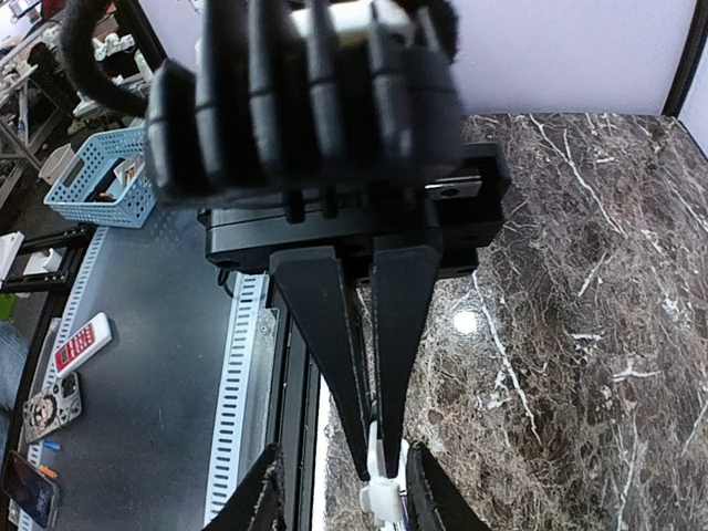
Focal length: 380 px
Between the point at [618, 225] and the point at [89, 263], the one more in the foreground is the point at [618, 225].
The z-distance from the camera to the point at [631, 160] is 49cm.
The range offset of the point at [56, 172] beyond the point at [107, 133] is 143cm.
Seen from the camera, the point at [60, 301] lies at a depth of 59cm.
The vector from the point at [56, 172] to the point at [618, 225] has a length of 304cm.
